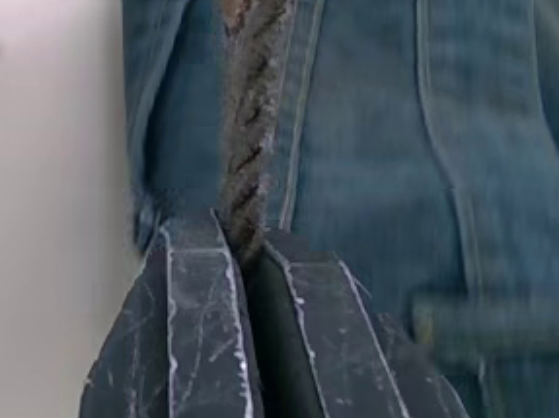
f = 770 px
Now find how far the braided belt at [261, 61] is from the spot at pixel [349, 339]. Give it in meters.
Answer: Roughly 0.033 m in a straight line.
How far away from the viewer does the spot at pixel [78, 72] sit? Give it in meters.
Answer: Estimated at 0.238 m.
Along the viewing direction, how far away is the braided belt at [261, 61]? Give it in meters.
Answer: The depth is 0.086 m.
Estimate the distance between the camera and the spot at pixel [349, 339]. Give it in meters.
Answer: Somewhere near 0.070 m.
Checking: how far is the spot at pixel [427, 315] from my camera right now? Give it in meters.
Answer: Looks like 0.207 m.
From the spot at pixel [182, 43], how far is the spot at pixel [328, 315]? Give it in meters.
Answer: approx 0.185 m
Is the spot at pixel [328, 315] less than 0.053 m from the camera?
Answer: no
